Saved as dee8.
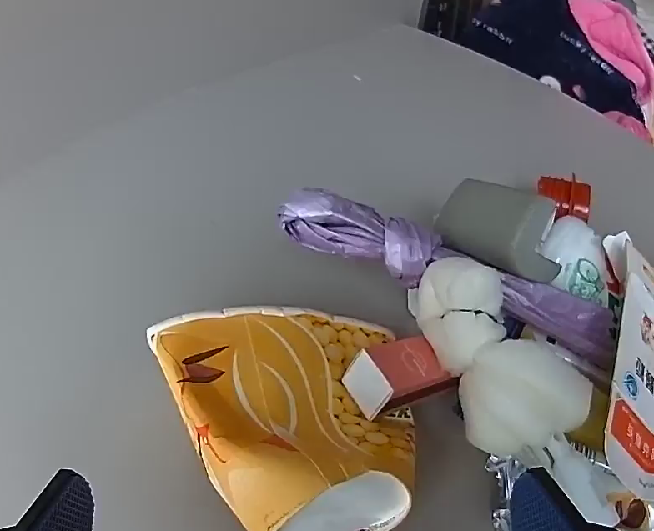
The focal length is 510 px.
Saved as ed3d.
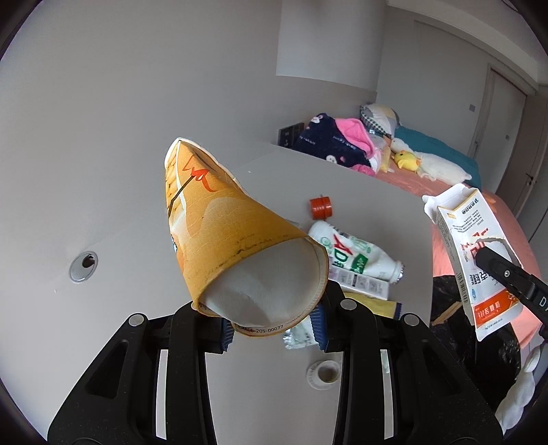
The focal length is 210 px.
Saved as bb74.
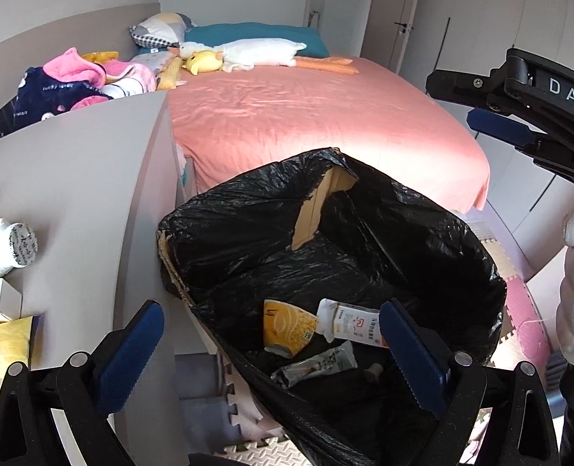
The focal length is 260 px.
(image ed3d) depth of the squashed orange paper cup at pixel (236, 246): 60 millimetres
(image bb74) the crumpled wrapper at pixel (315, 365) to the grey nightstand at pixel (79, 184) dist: 398 millimetres
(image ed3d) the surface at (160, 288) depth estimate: 224 millimetres
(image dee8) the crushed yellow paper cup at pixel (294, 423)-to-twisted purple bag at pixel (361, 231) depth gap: 43 millimetres
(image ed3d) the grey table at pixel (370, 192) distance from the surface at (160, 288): 447 millimetres
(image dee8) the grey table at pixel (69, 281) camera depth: 226 millimetres
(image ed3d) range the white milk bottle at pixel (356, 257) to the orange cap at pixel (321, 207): 104 millimetres
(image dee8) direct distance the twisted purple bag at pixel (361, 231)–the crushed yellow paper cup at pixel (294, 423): 79 millimetres
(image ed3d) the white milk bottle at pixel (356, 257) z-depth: 253 millimetres
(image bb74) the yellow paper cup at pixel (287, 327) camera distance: 409 millimetres
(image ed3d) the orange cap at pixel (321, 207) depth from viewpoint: 327 millimetres
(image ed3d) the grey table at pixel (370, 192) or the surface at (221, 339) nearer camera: The surface at (221, 339)
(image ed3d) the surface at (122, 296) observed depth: 203 millimetres
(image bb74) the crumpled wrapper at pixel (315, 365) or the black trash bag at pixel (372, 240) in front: The crumpled wrapper
